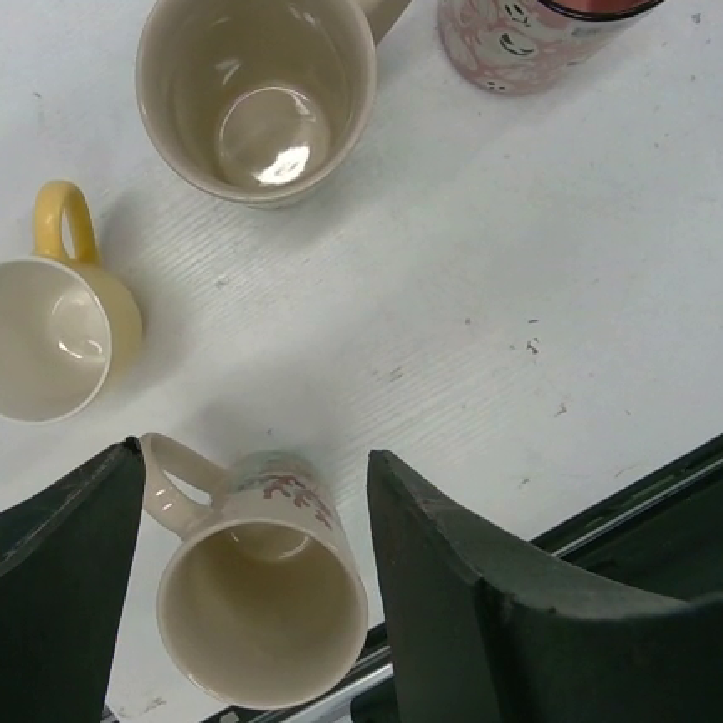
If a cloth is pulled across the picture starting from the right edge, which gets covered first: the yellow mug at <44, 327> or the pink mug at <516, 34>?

The pink mug.

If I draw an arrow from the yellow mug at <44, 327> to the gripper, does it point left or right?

Right.

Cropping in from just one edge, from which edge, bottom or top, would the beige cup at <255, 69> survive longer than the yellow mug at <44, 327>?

Bottom.

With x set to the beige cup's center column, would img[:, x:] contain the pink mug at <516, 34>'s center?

Yes.

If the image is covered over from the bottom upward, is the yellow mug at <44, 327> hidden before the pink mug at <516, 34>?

Yes.

